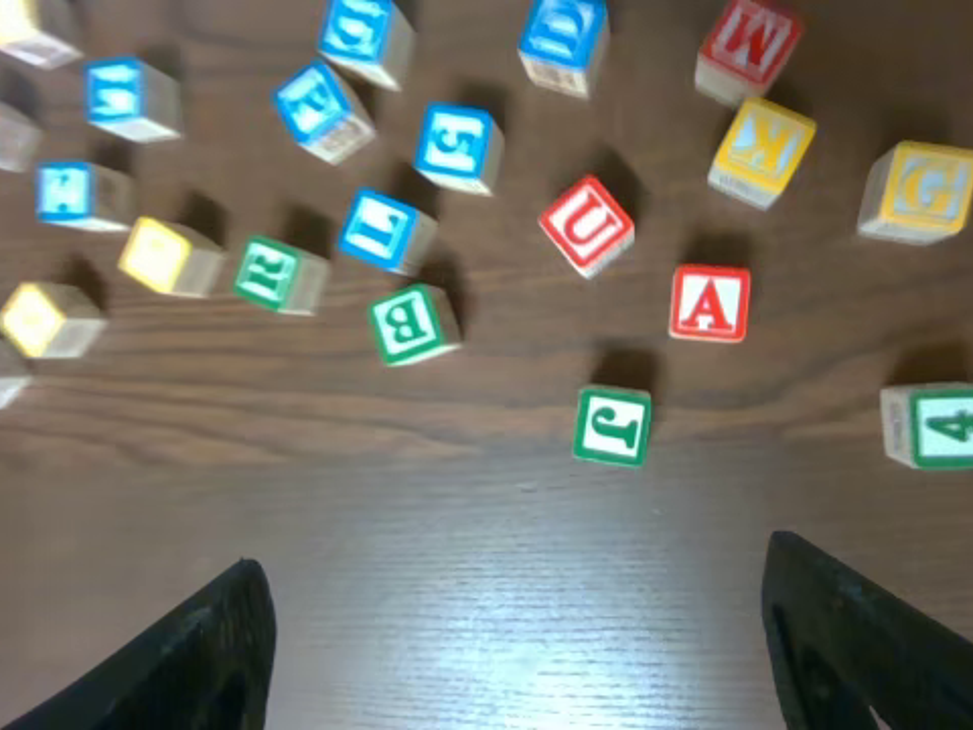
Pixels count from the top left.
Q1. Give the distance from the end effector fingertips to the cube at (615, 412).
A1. 19.0 cm.

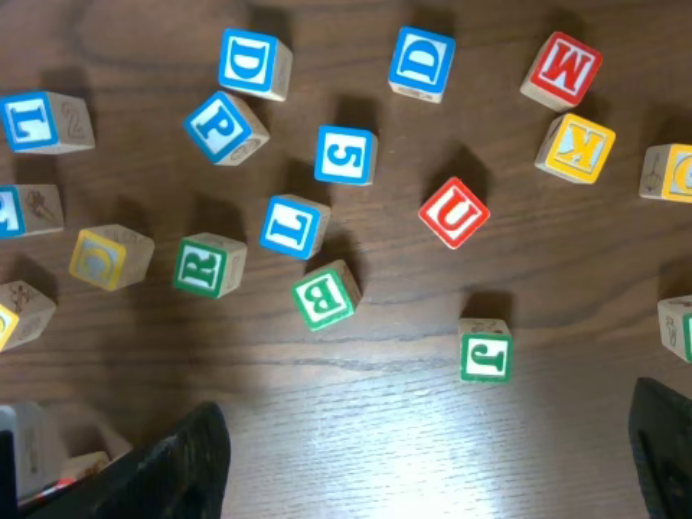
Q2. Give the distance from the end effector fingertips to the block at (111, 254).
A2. 25.6 cm.

